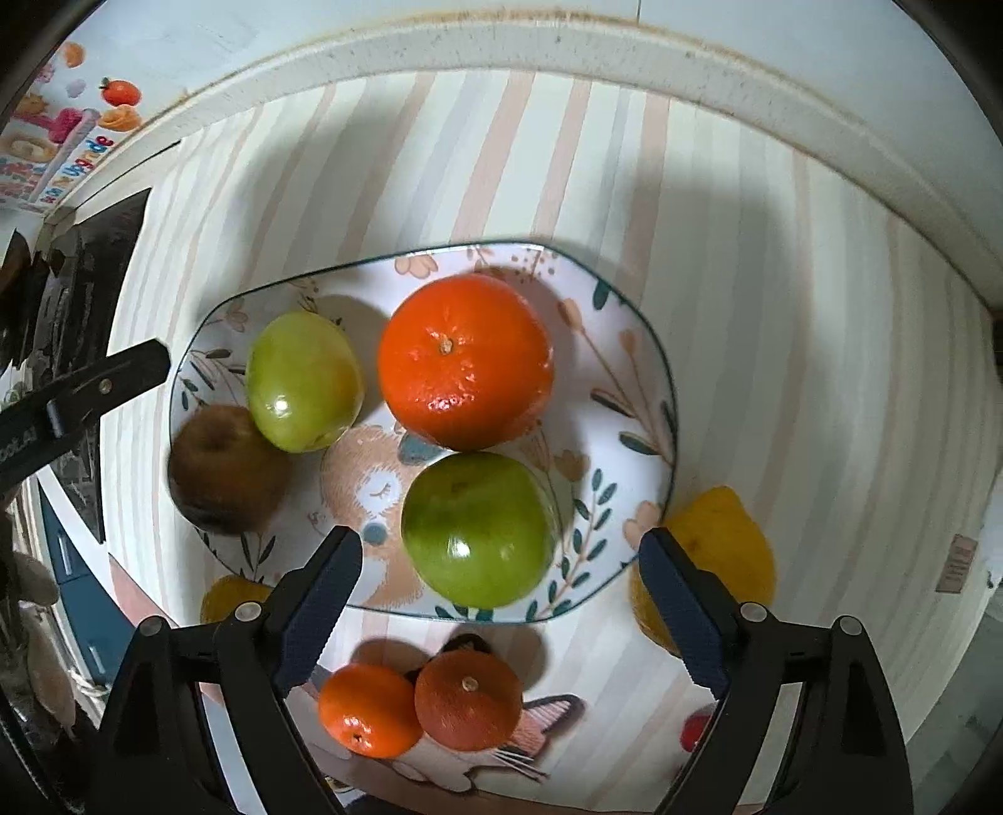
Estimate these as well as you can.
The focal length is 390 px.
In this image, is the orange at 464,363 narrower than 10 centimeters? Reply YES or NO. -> YES
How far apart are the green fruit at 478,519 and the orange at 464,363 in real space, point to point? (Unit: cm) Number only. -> 4.9
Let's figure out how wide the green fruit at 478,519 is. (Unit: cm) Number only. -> 5.0
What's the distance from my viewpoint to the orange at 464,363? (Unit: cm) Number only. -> 12.0
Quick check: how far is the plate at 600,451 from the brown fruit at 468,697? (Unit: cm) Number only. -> 12.3
